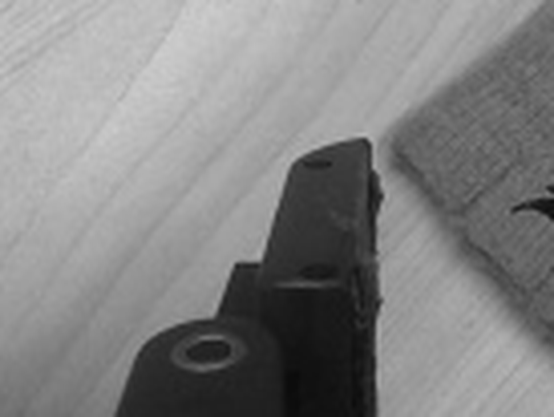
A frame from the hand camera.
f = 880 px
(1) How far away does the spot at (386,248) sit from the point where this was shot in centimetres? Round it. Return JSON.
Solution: {"value_cm": 19}
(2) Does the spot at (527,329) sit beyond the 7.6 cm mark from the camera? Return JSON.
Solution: {"value": true}
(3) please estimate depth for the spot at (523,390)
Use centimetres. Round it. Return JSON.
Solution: {"value_cm": 18}
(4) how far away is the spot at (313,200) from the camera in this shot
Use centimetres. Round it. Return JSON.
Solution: {"value_cm": 10}
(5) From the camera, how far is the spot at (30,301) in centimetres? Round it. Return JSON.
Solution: {"value_cm": 18}
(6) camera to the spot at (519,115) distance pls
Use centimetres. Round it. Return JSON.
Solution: {"value_cm": 19}
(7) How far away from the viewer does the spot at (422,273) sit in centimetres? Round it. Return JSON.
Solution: {"value_cm": 18}
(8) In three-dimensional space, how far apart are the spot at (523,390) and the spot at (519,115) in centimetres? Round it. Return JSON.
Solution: {"value_cm": 6}
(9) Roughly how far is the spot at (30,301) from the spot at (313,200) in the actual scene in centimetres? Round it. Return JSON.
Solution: {"value_cm": 10}
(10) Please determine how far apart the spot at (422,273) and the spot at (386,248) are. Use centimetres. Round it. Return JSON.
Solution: {"value_cm": 1}
